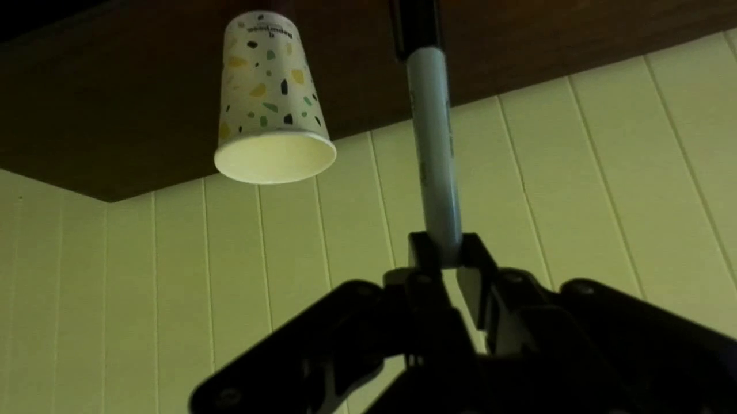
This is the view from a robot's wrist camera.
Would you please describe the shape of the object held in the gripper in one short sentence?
It is long, thin and roughly cylindrical.

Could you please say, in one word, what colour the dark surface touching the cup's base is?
Brown

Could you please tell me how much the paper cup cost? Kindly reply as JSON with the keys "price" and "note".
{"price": null, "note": "The photo can't show what the cup cost, so I can't tell."}

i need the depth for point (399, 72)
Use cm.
43.5

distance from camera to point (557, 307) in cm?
10.6

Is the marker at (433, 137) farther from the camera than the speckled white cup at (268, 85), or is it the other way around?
speckled white cup

